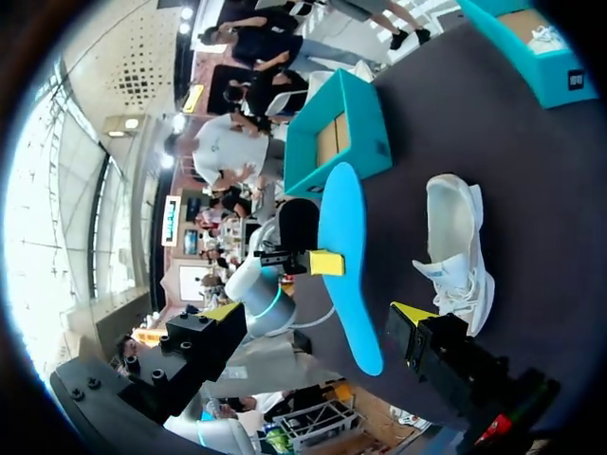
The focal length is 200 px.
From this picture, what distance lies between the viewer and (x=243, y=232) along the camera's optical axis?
247.5 cm

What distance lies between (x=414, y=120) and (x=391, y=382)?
668 mm

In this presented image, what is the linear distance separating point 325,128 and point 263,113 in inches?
59.46

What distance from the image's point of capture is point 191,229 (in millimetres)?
5736

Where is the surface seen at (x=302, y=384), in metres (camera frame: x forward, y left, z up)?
(0.797, 0.077, -0.765)

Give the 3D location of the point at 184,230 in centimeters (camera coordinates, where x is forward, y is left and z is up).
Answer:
(561.3, 443.1, 7.8)

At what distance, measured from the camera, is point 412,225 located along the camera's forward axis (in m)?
0.41

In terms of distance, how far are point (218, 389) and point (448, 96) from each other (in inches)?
50.24

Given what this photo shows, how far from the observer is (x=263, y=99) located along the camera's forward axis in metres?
1.60

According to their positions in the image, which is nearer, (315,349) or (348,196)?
(348,196)

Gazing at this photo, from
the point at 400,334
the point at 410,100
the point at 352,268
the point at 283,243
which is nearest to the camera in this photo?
the point at 400,334

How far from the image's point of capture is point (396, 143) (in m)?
0.44

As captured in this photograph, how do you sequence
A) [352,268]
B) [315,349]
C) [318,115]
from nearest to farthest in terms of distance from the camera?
1. [352,268]
2. [318,115]
3. [315,349]

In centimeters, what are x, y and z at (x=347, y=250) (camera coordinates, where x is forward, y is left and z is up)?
(19.7, -3.0, -1.8)

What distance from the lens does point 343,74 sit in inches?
16.40

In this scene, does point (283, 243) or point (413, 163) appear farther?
point (413, 163)

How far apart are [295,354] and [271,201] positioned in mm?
1805

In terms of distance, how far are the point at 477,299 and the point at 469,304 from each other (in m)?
0.02

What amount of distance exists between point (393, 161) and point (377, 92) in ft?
0.84

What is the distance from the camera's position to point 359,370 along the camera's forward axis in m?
0.50

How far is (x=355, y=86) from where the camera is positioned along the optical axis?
0.43m

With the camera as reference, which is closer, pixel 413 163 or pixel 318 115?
pixel 413 163

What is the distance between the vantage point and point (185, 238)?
5622 millimetres
